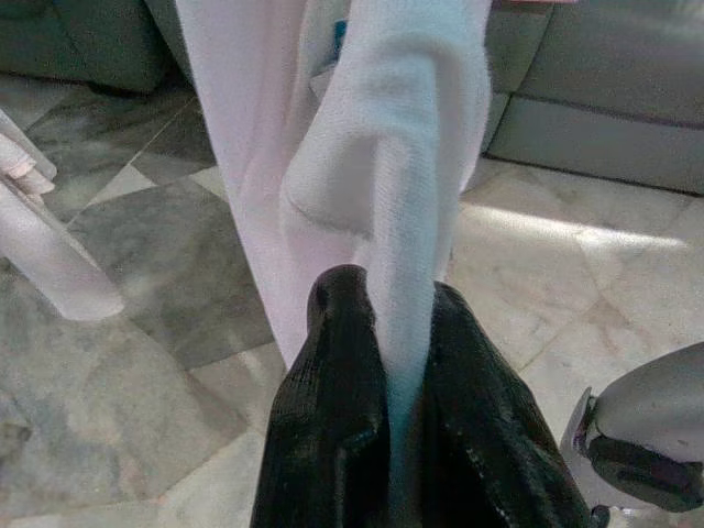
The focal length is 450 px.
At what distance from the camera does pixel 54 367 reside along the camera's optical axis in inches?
29.68

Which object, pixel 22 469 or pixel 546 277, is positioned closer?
pixel 22 469

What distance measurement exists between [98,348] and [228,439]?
29.3 centimetres

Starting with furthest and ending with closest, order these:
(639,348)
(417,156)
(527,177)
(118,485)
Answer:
(527,177) > (639,348) > (118,485) > (417,156)

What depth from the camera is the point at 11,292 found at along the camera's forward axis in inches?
32.62

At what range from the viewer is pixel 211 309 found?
0.817 metres

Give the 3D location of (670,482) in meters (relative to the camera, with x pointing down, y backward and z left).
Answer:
(0.167, -0.332, -0.241)

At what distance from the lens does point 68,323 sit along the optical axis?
79.7 cm

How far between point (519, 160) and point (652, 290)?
0.381 metres

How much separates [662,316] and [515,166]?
43.6 centimetres

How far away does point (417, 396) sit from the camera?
2.52 inches

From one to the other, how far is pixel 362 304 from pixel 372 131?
27mm

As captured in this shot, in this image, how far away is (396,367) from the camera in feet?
0.210

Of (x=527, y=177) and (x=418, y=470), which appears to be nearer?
(x=418, y=470)

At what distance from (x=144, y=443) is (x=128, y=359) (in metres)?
0.152

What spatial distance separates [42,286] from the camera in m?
0.581

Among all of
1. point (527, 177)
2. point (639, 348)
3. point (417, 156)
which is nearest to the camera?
point (417, 156)

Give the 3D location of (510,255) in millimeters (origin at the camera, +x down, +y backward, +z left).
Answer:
(-14, -901, -321)

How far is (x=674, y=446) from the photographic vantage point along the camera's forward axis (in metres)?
0.324

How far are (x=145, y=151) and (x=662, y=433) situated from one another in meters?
1.059

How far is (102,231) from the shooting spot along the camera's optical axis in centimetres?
89.9

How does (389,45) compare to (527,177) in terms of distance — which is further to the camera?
(527,177)

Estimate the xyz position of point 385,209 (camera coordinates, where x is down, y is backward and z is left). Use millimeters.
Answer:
(-8, -65, -5)
